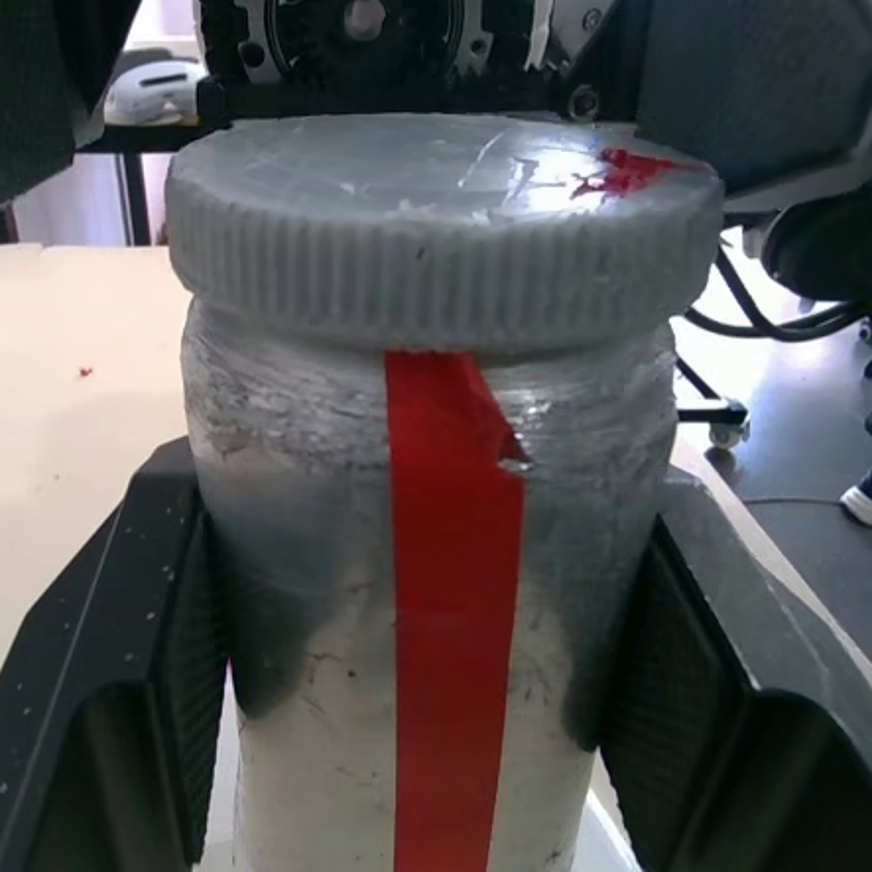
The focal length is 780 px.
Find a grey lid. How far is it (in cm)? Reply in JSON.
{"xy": [390, 231], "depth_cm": 5.3}
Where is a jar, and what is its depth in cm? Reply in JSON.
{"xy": [355, 252], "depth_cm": 5.4}
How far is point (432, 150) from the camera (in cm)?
6.7
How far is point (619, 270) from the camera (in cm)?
5.6
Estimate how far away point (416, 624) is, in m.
0.06
